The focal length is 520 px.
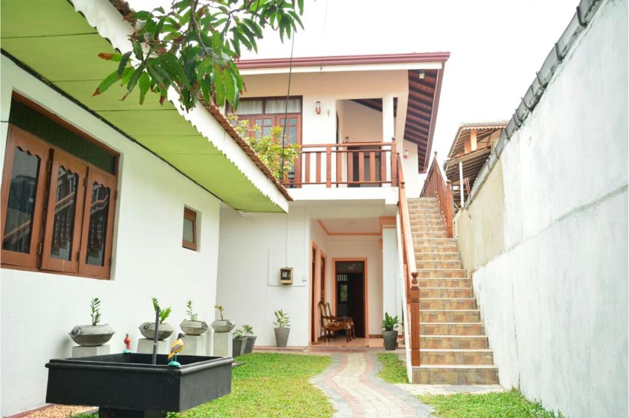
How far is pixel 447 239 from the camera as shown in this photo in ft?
32.8

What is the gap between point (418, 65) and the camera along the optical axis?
11477mm

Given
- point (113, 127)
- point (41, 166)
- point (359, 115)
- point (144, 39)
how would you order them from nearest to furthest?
point (144, 39) → point (41, 166) → point (113, 127) → point (359, 115)

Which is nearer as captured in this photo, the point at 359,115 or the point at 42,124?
the point at 42,124

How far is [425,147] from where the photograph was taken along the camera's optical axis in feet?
57.8

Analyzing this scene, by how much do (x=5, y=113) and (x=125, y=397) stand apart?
2600mm

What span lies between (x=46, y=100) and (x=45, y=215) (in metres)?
1.00

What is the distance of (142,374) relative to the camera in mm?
2434

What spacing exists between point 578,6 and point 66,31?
3373 millimetres

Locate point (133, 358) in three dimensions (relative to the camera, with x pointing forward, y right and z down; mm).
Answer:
(3219, -1113, 919)

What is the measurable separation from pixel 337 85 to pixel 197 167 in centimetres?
617

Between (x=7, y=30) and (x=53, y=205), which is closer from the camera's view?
(x=7, y=30)

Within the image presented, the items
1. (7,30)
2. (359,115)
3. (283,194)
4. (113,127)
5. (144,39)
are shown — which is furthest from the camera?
(359,115)

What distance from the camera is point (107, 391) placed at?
8.15 ft

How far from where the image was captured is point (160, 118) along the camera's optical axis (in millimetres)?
5125

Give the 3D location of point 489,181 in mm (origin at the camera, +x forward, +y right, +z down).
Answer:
(6480, 2165, -342)

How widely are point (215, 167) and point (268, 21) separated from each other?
428cm

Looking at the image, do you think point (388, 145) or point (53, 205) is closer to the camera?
point (53, 205)

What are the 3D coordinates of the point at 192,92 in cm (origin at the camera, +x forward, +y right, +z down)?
(241, -56, -53)

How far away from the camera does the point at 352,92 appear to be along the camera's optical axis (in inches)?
482

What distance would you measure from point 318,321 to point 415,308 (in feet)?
21.7

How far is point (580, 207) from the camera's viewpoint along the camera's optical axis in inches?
135

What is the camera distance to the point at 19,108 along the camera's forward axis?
430 cm
